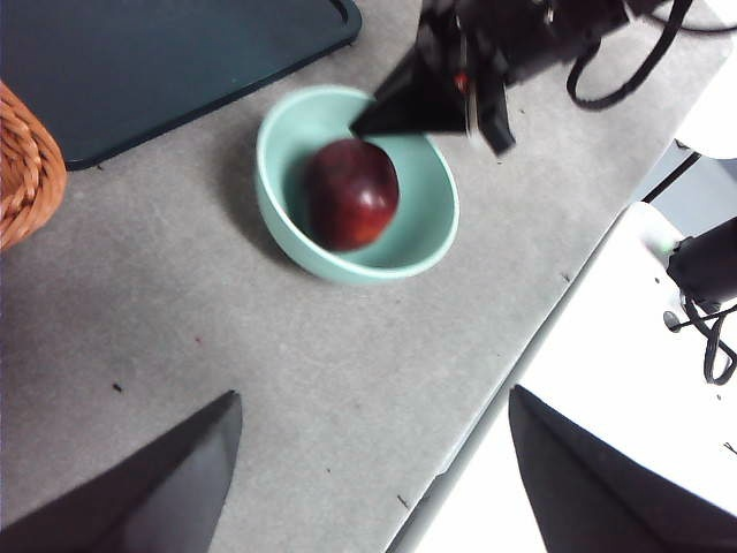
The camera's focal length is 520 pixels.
**Question:** how much to move the arm left or right and up or down so it lines up with the bowl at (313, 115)
Use centimetres. No need to be exact. Leave out the unit. Positive means left and down.
**Answer:** [+4, -5]

**Question:** how much to move the arm left or right and up or down so it lines up with the wicker basket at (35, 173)
Use centimetres. No need to be exact. Leave out the unit. Positive means left and down.
**Answer:** [+14, -4]

**Question:** how much to move the arm left or right and up or down so it lines up with the apple
Use centimetres. No need to be exact. Leave out the unit. Positive means left and down.
**Answer:** [+1, -2]

